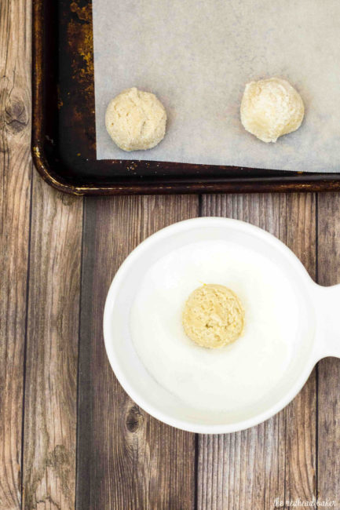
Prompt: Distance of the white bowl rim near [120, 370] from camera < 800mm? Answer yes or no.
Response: yes

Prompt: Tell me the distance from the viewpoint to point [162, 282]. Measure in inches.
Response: 18.1in, roughly.

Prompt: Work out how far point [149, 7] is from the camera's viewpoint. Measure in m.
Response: Somewhere near 0.478m.

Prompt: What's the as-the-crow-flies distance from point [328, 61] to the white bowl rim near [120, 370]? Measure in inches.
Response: approx 9.6in

